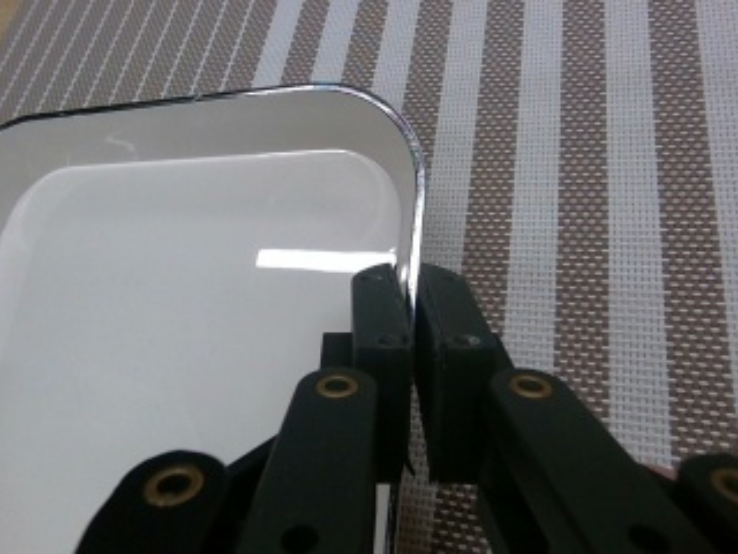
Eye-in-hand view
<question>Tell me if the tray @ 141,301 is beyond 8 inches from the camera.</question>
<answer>No.</answer>
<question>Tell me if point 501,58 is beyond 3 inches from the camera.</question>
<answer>Yes.</answer>
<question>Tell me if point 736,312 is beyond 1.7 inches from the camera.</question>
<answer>Yes.</answer>
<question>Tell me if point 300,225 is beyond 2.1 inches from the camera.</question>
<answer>Yes.</answer>
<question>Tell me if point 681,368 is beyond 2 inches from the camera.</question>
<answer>Yes.</answer>
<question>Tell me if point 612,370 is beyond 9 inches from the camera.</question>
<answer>No.</answer>
